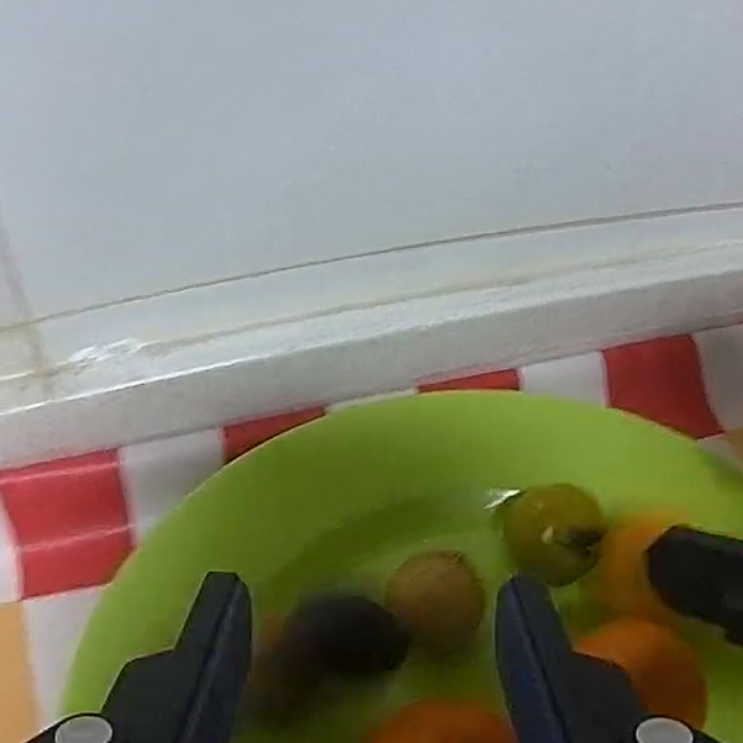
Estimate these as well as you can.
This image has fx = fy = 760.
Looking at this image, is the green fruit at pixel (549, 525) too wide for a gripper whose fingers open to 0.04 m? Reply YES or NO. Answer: NO
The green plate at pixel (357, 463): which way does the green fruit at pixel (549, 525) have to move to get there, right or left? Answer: Left
